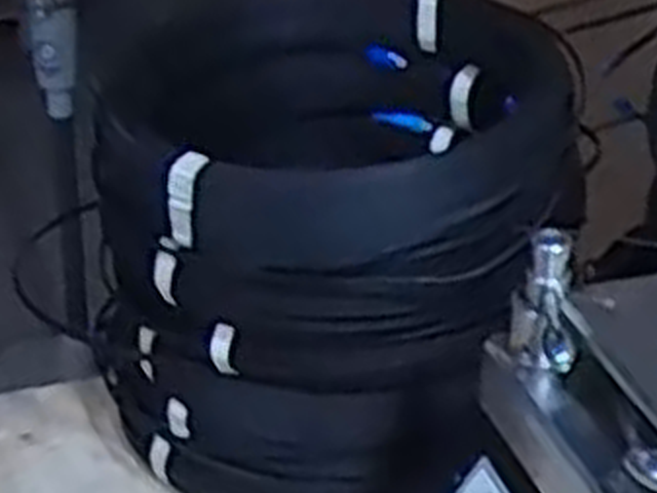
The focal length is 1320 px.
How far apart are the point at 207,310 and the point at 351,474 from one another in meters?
0.148

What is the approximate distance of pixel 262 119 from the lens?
1005 mm

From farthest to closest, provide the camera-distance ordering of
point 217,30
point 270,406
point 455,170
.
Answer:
point 217,30
point 270,406
point 455,170

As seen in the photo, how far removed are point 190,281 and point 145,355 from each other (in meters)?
0.091

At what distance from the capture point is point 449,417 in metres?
0.810

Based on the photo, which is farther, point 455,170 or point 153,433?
point 153,433

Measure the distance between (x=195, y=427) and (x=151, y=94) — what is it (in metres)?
0.252

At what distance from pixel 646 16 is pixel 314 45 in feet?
1.509

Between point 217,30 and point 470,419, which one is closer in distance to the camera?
point 470,419

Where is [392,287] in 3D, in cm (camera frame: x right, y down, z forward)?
(3.7, 2.4, 77.2)

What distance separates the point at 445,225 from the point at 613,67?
605mm

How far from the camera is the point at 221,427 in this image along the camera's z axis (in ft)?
2.814

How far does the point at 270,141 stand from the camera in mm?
1019

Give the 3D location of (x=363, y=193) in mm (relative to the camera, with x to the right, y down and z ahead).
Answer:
(20, -30, 754)

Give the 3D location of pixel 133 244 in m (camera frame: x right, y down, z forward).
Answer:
(-0.131, -0.001, 0.884)

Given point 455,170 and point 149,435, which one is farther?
point 149,435

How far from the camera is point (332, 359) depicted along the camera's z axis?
2.650 feet

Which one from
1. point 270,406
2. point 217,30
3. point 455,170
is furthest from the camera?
point 217,30

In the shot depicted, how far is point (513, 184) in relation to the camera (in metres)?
0.761

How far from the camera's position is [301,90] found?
1.001m

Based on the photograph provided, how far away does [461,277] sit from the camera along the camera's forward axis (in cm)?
76.9

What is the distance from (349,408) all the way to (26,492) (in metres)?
0.267

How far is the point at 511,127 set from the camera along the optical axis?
78.3 centimetres
